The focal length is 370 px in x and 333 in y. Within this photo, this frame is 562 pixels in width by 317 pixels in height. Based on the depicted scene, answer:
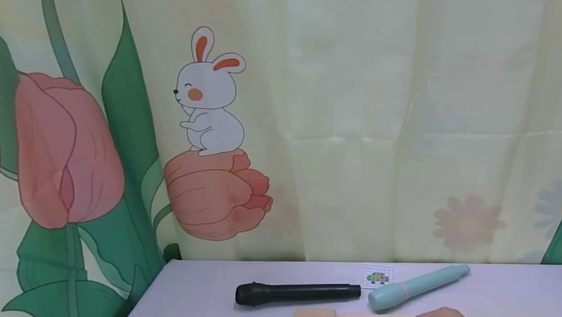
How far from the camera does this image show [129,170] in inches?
30.45

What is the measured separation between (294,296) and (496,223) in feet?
1.466

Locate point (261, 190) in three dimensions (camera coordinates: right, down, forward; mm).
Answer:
(-39, 74, 790)

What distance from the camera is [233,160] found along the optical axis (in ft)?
2.487

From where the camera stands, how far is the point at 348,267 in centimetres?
76.7

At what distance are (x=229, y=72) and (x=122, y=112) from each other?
227 millimetres

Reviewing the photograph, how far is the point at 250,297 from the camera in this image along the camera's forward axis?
68.9cm

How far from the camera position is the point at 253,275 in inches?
30.27

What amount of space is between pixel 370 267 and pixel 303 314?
19.3cm

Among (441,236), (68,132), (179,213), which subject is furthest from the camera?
(179,213)

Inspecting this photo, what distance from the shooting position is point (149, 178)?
0.828 metres

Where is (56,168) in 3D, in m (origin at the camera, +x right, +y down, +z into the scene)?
(-0.346, 0.021, 0.652)

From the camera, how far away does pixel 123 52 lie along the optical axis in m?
0.720

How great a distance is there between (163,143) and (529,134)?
0.681 metres

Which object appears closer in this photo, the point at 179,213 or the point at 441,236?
the point at 441,236

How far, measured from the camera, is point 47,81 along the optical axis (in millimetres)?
633

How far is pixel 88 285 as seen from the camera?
682 millimetres

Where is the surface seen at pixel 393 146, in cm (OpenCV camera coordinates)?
(20.7, -2.4, 66.1)

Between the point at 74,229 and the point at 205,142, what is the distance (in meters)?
0.266

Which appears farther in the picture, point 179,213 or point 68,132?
point 179,213

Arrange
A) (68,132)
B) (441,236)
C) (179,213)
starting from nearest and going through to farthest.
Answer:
(68,132), (441,236), (179,213)

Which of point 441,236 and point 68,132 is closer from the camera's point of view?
point 68,132

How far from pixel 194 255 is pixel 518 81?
30.63 inches
